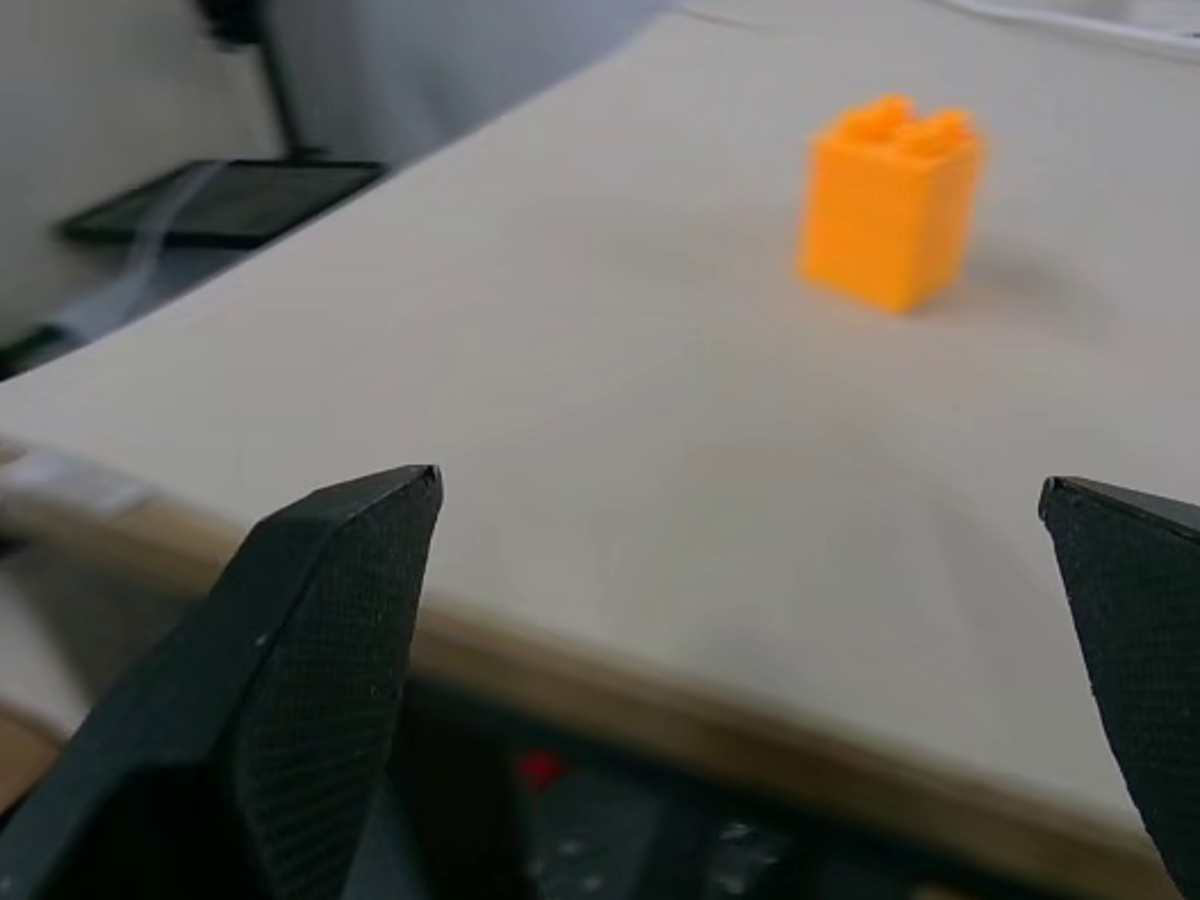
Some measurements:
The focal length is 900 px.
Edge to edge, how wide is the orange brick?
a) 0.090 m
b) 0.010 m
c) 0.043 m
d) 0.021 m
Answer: c)
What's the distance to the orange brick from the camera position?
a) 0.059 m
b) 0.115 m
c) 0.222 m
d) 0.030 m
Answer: c)
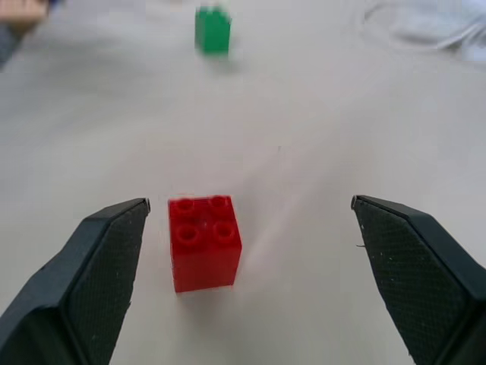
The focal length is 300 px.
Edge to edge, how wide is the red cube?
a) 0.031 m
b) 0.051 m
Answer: a)
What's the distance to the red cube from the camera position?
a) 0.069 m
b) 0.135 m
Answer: b)
